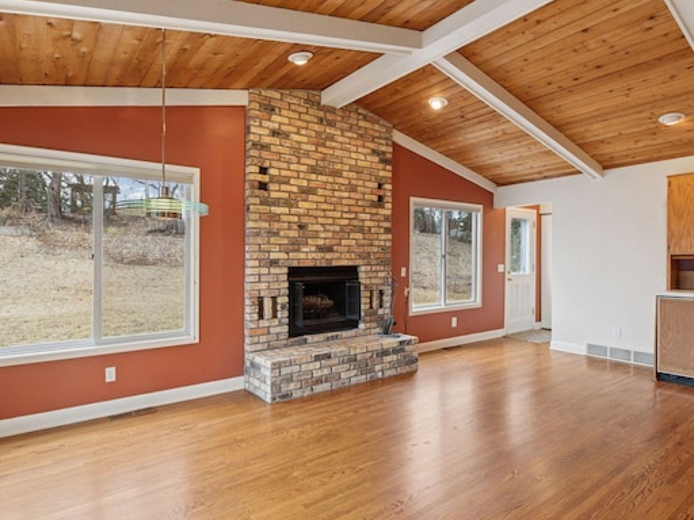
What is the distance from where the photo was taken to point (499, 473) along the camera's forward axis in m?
2.73

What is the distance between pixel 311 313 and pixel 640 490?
3.16 meters

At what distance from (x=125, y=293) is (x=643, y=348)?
18.9ft

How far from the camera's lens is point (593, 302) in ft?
19.6

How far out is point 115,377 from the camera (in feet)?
12.0

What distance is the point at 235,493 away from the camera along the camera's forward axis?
2.46m

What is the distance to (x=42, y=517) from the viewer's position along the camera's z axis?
2.21m

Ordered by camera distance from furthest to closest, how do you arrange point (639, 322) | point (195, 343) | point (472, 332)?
point (472, 332) → point (639, 322) → point (195, 343)

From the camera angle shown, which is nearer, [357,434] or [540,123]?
[357,434]

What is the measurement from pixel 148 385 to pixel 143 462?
1.12 metres

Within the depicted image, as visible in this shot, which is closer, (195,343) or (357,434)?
(357,434)

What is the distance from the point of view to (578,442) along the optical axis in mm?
3189

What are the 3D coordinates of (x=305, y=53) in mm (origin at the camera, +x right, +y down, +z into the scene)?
(-329, -1629, 3547)

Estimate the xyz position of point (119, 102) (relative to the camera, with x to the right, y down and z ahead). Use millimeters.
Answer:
(-1870, -1297, 3649)

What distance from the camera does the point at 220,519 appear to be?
2.22 meters

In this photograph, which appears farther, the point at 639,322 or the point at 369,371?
the point at 639,322

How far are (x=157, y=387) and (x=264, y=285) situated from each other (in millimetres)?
1327

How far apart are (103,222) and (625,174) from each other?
583 cm

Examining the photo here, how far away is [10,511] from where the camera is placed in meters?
2.27

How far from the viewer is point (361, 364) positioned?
182 inches

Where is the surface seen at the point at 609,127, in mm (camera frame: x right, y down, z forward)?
(2754, -1388, 4810)

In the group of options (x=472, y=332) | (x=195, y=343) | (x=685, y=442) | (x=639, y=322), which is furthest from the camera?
(x=472, y=332)

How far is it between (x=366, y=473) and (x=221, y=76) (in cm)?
333
